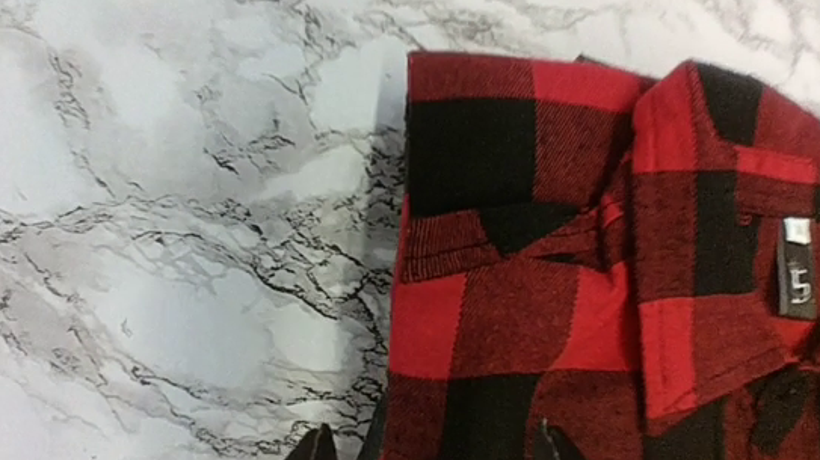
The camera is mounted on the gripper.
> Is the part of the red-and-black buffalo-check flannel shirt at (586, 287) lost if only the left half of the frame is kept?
yes
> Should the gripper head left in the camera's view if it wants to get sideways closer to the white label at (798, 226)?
no
